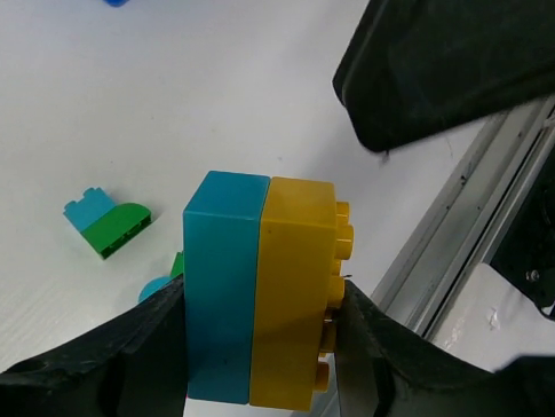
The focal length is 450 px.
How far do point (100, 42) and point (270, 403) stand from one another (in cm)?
36.1

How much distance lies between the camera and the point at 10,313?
0.317 metres

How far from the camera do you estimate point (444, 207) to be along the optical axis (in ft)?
1.436

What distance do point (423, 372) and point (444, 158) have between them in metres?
0.410

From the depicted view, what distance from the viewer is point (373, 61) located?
0.072 m

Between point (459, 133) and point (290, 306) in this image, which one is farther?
point (459, 133)

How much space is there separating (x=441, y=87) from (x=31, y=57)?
0.393m

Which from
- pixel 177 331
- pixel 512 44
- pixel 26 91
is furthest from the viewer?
pixel 26 91

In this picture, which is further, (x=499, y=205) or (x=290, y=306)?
(x=499, y=205)

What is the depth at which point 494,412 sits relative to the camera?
0.133 feet

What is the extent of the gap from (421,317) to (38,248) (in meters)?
0.324

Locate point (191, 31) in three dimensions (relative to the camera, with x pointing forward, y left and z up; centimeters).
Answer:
(41.7, 7.8, 16.0)

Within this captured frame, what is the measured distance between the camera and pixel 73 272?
335mm

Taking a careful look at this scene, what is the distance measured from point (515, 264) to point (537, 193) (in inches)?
3.20

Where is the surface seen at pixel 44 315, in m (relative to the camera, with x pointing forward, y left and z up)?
(0.322, 0.170, -0.078)

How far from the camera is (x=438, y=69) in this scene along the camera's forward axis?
7.0 centimetres

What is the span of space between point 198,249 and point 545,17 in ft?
0.280

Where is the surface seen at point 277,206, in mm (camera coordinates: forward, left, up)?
(118, 0, 0)

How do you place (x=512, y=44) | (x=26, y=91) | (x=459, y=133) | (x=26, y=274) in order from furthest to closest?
(x=459, y=133) > (x=26, y=91) > (x=26, y=274) > (x=512, y=44)

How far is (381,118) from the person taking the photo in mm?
74

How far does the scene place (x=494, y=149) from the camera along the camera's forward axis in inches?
18.91

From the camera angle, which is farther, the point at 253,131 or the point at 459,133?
the point at 459,133

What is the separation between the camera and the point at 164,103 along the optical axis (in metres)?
0.391
